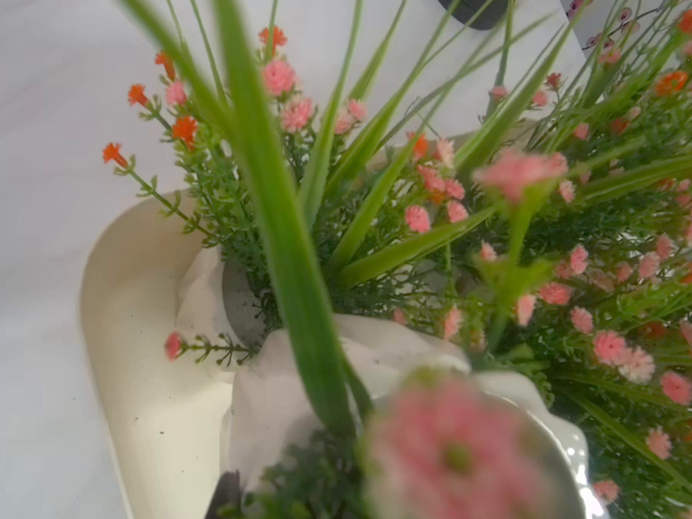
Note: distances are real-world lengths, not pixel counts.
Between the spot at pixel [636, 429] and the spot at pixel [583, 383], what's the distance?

approx. 0.020 m

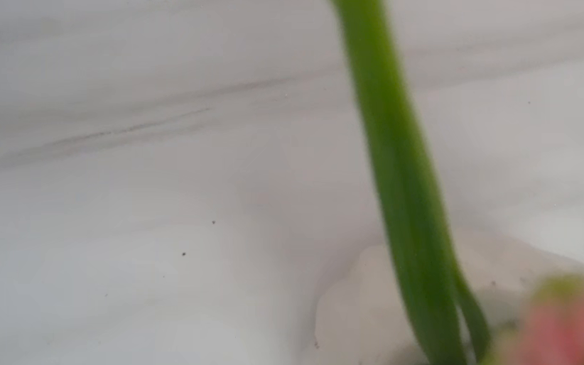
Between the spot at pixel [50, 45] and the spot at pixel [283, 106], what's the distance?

approx. 0.080 m

